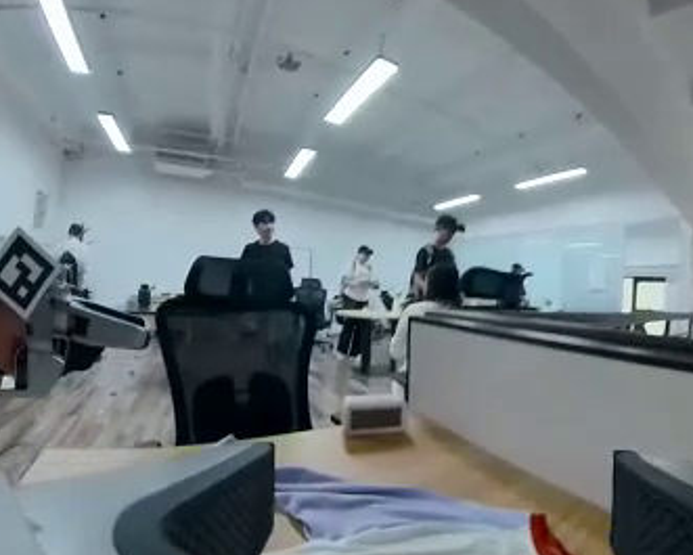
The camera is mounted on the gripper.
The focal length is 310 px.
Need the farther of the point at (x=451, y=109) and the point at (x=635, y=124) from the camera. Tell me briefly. Farther: the point at (x=451, y=109)
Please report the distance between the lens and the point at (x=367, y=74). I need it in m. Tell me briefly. Estimated at 2.41 meters.
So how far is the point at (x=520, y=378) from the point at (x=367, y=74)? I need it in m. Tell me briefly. ~2.68 meters
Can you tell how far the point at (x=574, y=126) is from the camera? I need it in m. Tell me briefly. Looks like 3.53 meters.
